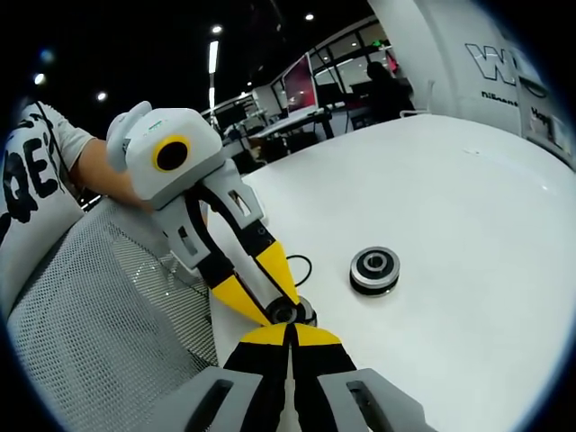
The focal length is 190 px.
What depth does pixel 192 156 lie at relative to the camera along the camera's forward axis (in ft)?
0.342

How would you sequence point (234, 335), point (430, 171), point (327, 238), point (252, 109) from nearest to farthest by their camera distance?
1. point (234, 335)
2. point (327, 238)
3. point (430, 171)
4. point (252, 109)

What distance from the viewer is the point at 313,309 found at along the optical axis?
13.6 cm

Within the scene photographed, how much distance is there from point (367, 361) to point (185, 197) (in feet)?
0.587

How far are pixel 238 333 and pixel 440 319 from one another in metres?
0.168

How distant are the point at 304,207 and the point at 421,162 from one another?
24.4 centimetres

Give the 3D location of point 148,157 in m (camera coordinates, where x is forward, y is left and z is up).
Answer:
(0.087, 0.087, 0.043)

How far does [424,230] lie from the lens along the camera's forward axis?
0.544ft

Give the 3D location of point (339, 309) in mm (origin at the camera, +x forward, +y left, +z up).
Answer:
(139, -39, -65)

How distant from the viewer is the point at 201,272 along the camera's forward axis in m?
0.122

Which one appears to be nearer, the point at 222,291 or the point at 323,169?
the point at 222,291

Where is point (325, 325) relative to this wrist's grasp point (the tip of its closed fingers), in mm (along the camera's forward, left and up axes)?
(6, -23, -13)

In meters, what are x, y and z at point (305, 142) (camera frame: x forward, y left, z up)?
(2.161, -0.186, 1.047)

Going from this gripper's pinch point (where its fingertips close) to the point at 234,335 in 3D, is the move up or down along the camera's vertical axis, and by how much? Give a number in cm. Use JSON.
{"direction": "down", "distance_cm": 3.5}

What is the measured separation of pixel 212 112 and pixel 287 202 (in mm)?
4537

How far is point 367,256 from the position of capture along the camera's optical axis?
146 mm

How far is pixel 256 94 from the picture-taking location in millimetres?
3630

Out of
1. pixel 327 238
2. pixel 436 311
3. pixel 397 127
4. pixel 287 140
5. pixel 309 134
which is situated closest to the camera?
pixel 436 311

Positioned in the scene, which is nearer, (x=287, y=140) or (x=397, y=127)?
(x=397, y=127)

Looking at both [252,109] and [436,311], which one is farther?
[252,109]

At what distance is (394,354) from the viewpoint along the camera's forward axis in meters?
0.093

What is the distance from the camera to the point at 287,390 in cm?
9.8

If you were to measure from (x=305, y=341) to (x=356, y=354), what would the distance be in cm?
5.5

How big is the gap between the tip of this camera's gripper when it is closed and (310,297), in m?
0.035

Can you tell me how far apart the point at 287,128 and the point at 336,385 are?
71.6cm

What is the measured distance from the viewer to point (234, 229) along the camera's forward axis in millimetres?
141

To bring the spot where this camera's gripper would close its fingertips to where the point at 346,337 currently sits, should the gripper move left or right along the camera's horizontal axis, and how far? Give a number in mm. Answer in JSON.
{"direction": "right", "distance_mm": 36}
